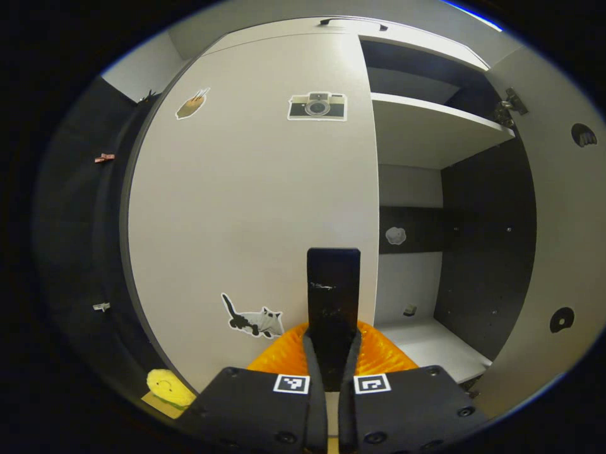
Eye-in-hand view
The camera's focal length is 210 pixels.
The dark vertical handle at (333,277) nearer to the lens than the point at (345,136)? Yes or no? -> Yes.
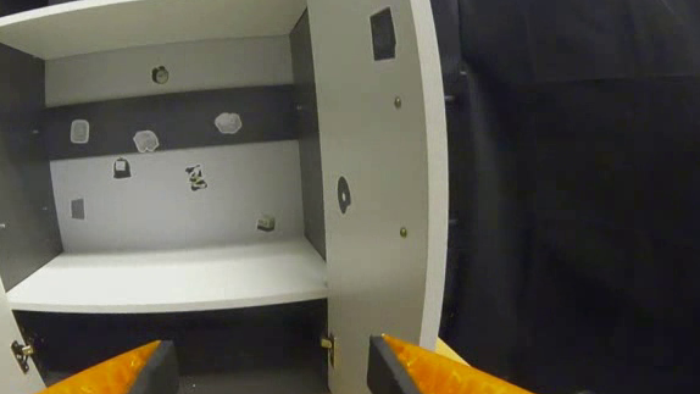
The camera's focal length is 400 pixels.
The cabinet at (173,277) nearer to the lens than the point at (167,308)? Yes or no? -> No.
